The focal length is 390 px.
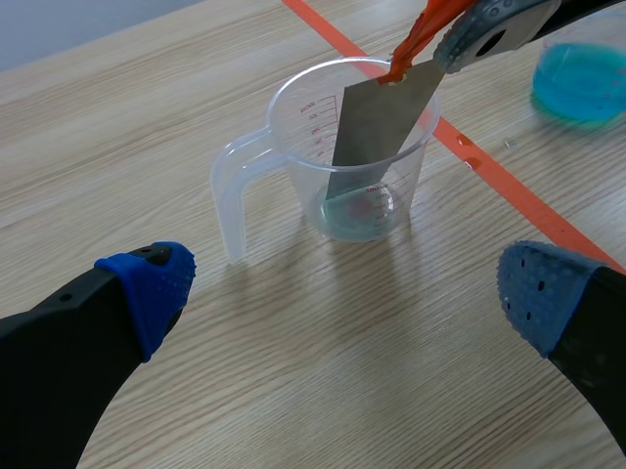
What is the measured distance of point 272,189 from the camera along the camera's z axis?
304mm

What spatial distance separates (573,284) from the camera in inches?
2.88

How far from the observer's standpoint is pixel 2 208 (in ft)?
1.075

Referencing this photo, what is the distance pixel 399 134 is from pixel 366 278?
93mm

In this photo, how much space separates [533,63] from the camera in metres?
0.349

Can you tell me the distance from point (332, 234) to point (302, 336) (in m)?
0.072

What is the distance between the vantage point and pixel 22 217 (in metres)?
0.320

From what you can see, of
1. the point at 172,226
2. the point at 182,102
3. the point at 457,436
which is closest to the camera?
the point at 457,436

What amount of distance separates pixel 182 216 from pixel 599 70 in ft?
1.059

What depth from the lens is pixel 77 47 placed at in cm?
46.3

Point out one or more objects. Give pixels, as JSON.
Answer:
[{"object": "clear measuring beaker", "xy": [293, 166]}]

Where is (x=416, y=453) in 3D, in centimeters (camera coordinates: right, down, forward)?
(5.1, 10.9, 19.6)

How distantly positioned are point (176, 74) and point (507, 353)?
1.320 feet

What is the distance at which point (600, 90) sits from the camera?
0.907 ft

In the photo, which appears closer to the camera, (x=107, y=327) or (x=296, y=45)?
(x=107, y=327)

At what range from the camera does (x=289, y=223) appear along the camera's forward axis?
284mm

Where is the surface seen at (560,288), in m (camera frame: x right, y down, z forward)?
(0.049, 0.009, 0.076)
